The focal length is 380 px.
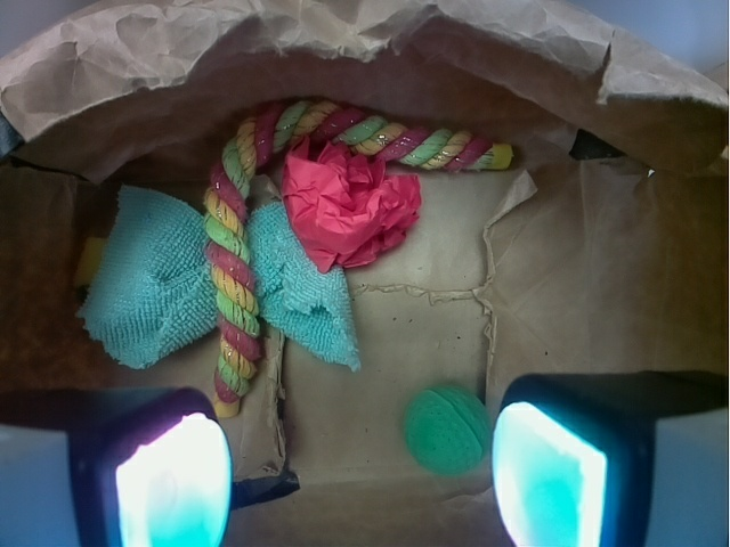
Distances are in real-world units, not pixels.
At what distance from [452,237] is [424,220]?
0.016m

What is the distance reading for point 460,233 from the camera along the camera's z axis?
0.602 ft

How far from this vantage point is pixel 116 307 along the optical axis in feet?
0.519

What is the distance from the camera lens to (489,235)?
182 millimetres

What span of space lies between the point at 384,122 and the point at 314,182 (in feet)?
0.149

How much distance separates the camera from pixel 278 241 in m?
0.166

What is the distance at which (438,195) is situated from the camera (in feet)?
0.606

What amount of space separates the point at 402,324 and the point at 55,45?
0.524ft

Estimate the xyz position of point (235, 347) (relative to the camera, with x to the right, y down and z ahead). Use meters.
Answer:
(-0.049, 0.030, 0.164)

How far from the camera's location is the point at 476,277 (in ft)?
0.598

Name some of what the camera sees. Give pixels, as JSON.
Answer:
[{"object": "green ball", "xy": [448, 430]}, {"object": "red paper", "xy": [347, 207]}]

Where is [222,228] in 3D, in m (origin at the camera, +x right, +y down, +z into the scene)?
(-0.054, -0.022, 0.162)

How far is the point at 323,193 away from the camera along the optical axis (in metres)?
0.156

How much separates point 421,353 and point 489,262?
55mm

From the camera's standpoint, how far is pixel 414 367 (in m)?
0.180
